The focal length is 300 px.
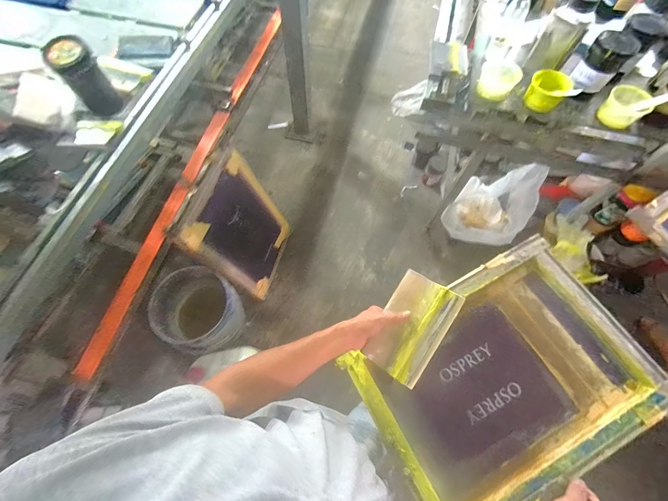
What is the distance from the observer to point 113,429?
0.871 feet

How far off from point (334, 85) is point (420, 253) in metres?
1.27

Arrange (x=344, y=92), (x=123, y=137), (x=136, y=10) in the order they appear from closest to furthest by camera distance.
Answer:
(x=123, y=137) → (x=136, y=10) → (x=344, y=92)

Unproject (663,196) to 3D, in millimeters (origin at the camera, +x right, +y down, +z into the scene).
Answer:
(1014, -166, 935)

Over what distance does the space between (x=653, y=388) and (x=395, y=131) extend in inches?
66.73

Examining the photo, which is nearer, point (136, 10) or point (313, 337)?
point (313, 337)

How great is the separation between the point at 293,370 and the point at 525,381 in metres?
0.49

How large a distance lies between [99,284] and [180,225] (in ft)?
2.49

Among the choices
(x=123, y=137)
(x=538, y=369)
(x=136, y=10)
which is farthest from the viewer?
(x=136, y=10)

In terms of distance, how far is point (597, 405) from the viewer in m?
0.60

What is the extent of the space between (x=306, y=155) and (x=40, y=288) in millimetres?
1440

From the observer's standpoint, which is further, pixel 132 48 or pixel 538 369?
pixel 132 48

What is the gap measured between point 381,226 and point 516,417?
46.81 inches

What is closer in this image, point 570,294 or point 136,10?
point 570,294

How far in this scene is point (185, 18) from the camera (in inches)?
53.48

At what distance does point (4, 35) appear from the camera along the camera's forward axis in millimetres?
1045

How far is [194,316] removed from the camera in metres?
1.30

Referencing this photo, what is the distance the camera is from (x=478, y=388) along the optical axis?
2.081 ft

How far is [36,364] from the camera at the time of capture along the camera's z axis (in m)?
1.11

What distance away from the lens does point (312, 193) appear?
176.0 cm

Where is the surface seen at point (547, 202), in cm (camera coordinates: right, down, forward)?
(99.7, -22.4, 141.4)

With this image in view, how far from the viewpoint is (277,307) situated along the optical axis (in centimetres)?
149.9

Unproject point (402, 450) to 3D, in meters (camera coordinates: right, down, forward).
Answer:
(0.130, 0.381, 0.580)
